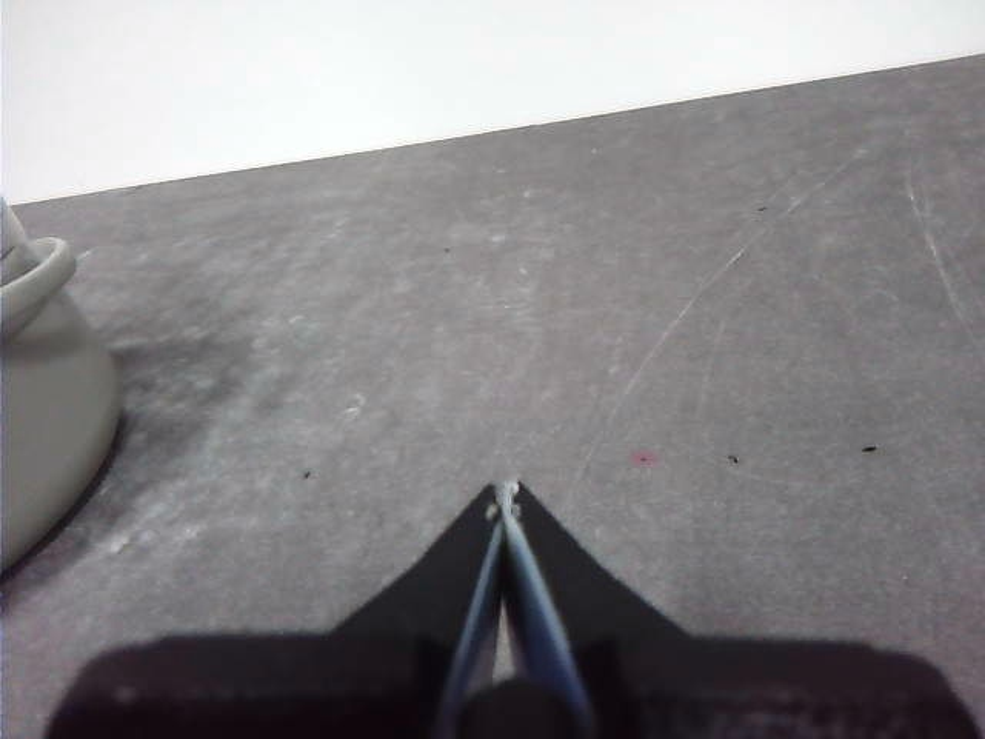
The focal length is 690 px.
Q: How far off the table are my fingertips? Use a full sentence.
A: To bring its tips level with the table, the hand must descend 0.116 metres.
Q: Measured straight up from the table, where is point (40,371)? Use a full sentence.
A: Relative to the table, the height of point (40,371) is 0.077 metres.
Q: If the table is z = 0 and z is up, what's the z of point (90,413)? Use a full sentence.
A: Point (90,413) is 0.042 metres above the table.
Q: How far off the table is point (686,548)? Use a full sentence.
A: Measured up from the table, point (686,548) is at 0.000 metres.
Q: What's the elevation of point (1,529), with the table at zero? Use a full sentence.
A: Measured up from the table, point (1,529) is at 0.035 metres.
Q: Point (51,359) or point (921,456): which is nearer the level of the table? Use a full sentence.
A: The one that's lower is point (921,456).
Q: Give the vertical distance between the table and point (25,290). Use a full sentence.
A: Measured up from the table, point (25,290) is at 0.119 metres.
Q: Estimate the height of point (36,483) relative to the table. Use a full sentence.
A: Point (36,483) is 0.040 metres above the table.
